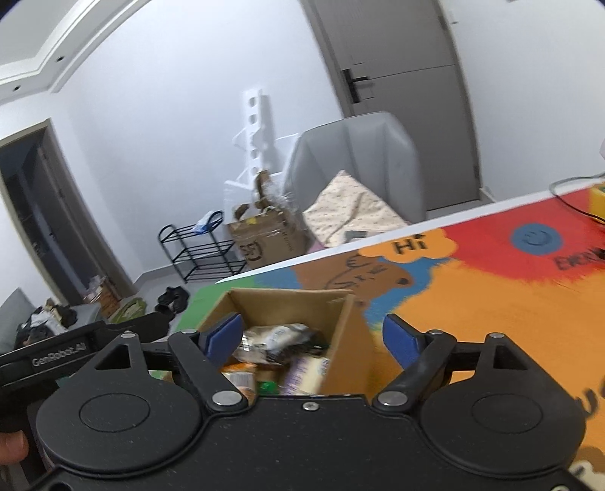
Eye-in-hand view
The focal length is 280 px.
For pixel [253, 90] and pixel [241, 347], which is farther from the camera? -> pixel [253, 90]
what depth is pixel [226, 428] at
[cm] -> roughly 5 cm
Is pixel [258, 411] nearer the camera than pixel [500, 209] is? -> yes
